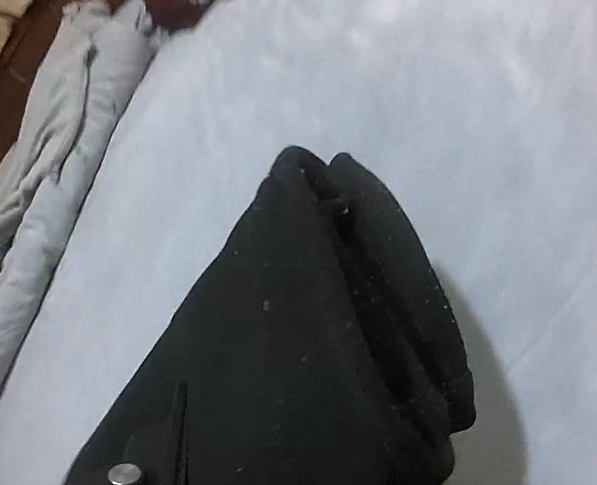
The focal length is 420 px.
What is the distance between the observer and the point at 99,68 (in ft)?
3.449

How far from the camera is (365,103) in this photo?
1.082 ft

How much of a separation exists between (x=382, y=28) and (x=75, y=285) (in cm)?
65.9

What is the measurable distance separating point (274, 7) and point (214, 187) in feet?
1.308

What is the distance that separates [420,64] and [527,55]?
0.309ft

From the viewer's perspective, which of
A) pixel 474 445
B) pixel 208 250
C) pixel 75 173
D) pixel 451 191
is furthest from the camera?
pixel 75 173

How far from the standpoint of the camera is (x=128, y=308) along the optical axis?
0.474m

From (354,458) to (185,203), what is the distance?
0.467 metres

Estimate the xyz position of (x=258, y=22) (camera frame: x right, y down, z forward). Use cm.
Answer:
(-5.2, -39.3, 66.8)

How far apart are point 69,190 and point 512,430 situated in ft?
3.449

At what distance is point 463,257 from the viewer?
0.202 m

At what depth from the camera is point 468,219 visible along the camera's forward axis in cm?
21.1

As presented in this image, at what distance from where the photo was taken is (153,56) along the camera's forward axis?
1171 millimetres

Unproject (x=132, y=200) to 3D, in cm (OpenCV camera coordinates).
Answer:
(-28.2, -7.6, 67.6)

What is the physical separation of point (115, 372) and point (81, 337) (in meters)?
0.174

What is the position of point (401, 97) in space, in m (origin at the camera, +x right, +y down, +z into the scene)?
(0.082, -0.110, 0.299)

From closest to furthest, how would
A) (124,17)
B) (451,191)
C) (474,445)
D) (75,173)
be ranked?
(474,445), (451,191), (75,173), (124,17)

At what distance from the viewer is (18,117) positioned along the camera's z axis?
62.22 inches

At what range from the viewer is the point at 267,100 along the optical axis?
477mm

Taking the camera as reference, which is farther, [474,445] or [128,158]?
[128,158]

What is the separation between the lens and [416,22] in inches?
12.93

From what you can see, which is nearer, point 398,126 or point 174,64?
point 398,126

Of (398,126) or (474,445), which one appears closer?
(474,445)
